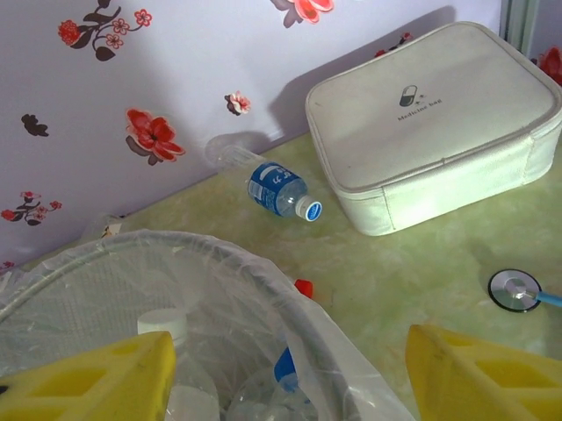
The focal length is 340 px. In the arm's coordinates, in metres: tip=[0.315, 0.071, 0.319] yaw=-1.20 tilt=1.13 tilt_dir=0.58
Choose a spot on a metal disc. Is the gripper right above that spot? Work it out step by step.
Metal disc: pixel (514, 289)
Going straight down, the gripper lands at: (320, 365)
Offset right in the image ≈ 0.120 m
Offset up in the image ≈ 0.115 m
Image right, in the arm's axes = (cos(yaw), sin(yaw)) = (cos(-1.20), sin(-1.20)) = (0.362, -0.932)
Image up, in the arm's axes = (-sin(yaw), cos(yaw)) = (0.932, 0.362)
Move = offset right · image right + offset up · image up = 0.120 · (0.362, -0.932) + 0.115 · (0.932, 0.362) = (0.151, -0.070) m
Target = tip + move = (0.315, 0.071) + (0.151, -0.070) = (0.466, 0.001) m
Length of the move = √(0.151² + (-0.070)²) = 0.166 m
Lined up (within 0.02 m)? 0.166 ≥ 0.02, so no
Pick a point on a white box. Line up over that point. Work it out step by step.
White box: pixel (445, 123)
Going straight down, the gripper lands at: (320, 365)
Offset right in the image ≈ 0.106 m
Offset up in the image ≈ 0.278 m
Image right, in the arm's axes = (cos(yaw), sin(yaw)) = (cos(-1.20), sin(-1.20)) = (0.362, -0.932)
Image up, in the arm's axes = (-sin(yaw), cos(yaw)) = (0.932, 0.362)
Move = offset right · image right + offset up · image up = 0.106 · (0.362, -0.932) + 0.278 · (0.932, 0.362) = (0.297, 0.002) m
Target = tip + move = (0.315, 0.071) + (0.297, 0.002) = (0.612, 0.073) m
Length of the move = √(0.297² + 0.002²) = 0.297 m
Lined up to begin with (within 0.02 m)? 0.297 ≥ 0.02, so no
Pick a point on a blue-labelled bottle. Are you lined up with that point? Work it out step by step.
Blue-labelled bottle: pixel (274, 186)
Going straight down, the gripper lands at: (320, 365)
Offset right in the image ≈ -0.118 m
Offset up in the image ≈ 0.288 m
Image right, in the arm's axes = (cos(yaw), sin(yaw)) = (cos(-1.20), sin(-1.20)) = (0.362, -0.932)
Image up, in the arm's axes = (-sin(yaw), cos(yaw)) = (0.932, 0.362)
Move = offset right · image right + offset up · image up = -0.118 · (0.362, -0.932) + 0.288 · (0.932, 0.362) = (0.226, 0.214) m
Target = tip + move = (0.315, 0.071) + (0.226, 0.214) = (0.541, 0.285) m
Length of the move = √(0.226² + 0.214²) = 0.311 m
Lined up (within 0.02 m)? 0.311 ≥ 0.02, so no
